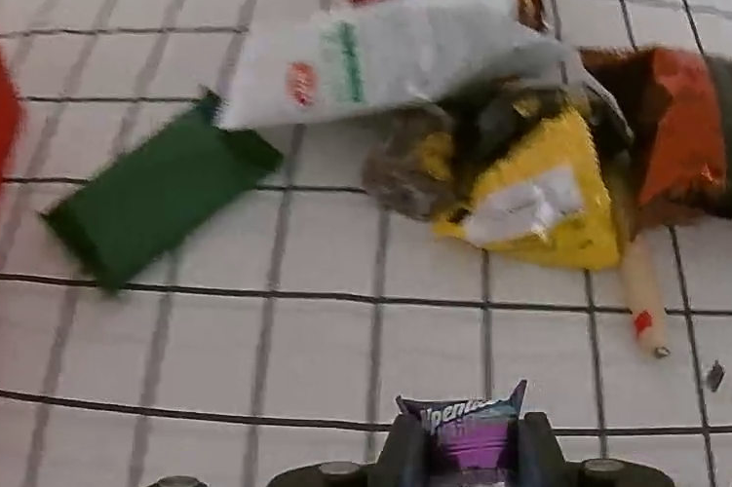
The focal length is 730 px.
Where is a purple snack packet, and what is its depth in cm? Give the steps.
Pixel: (468, 433)
Edge pixels: (462, 400), (472, 470)
Span in the image = sqrt((472 - 462)**2 + (470 - 400)**2) = 71 px
True span ~ 1.4 cm
Distance from the camera = focal length * true span / span in the image = 730 * 1.4 / 71 = 14.4 cm
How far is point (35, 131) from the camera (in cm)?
27.9
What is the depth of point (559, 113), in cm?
25.4
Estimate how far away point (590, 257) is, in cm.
26.2
